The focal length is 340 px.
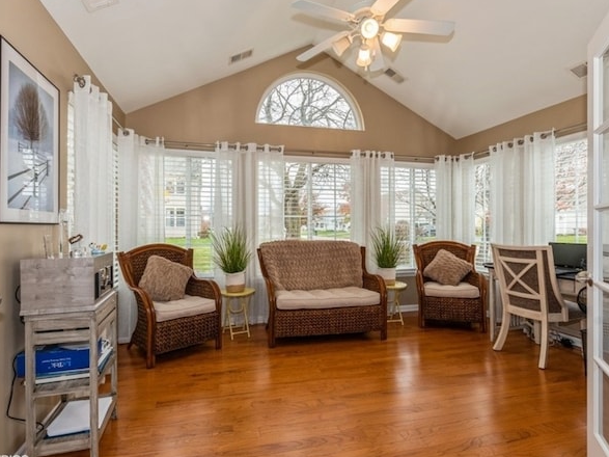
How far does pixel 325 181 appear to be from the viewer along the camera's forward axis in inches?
183

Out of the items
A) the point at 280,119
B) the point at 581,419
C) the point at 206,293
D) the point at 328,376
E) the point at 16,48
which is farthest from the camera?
the point at 280,119

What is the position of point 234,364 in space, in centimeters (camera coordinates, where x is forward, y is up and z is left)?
(305, -122, 63)

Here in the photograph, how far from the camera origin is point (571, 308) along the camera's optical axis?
3305 mm

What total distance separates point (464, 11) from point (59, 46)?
11.0 feet

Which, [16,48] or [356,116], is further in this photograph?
[356,116]

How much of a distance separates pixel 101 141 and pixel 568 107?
177 inches

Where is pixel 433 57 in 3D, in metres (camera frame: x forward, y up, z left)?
(3.90, 1.93, -1.45)

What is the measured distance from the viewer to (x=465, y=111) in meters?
4.55

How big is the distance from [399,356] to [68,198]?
3052 mm

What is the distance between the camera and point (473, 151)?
489 cm

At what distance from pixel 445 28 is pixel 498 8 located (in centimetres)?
118

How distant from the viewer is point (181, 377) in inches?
108

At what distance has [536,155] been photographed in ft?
12.6

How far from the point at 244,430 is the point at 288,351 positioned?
1.36 m

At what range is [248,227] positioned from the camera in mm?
4182

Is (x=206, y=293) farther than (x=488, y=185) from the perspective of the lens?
No

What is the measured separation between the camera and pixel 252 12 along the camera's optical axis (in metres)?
3.13

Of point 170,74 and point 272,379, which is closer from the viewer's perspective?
point 272,379

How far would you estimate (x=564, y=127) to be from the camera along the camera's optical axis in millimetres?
3696

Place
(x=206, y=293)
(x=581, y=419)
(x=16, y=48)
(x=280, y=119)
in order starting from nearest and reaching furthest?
(x=16, y=48) < (x=581, y=419) < (x=206, y=293) < (x=280, y=119)

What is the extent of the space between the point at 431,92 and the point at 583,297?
289 cm

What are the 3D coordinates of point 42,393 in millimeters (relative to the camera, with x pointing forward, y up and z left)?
(1623, -800, 1277)
